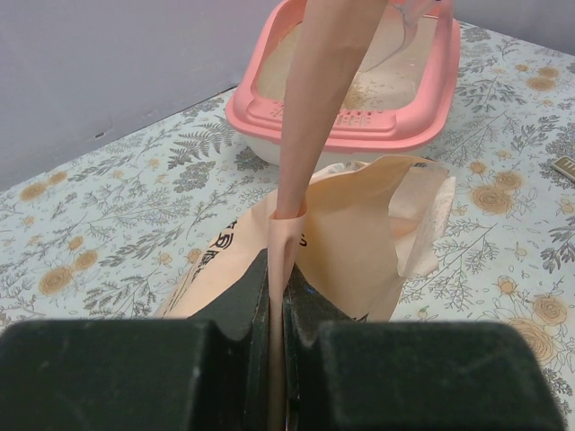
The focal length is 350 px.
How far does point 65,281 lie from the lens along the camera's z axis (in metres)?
0.424

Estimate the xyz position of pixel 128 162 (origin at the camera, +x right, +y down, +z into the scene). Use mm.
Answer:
(-243, -91, 562)

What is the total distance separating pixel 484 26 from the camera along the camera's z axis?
0.731 meters

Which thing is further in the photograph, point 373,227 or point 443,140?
point 443,140

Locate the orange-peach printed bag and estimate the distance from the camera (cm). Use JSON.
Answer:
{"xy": [359, 242], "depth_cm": 13.8}

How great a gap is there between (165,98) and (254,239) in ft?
1.936

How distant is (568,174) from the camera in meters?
0.418

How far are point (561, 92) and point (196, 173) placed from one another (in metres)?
0.566

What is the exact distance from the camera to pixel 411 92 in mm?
578

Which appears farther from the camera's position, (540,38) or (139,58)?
(540,38)

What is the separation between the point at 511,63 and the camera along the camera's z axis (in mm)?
599

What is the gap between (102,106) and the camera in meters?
0.597

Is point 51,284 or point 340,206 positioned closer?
point 340,206

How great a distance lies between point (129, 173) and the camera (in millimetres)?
542

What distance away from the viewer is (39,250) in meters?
0.463

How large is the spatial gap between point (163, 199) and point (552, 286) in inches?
18.28

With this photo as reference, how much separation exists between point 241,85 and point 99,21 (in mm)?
257

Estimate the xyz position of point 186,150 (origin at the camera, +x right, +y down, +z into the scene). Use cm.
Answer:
(-15.0, -10.9, 56.1)
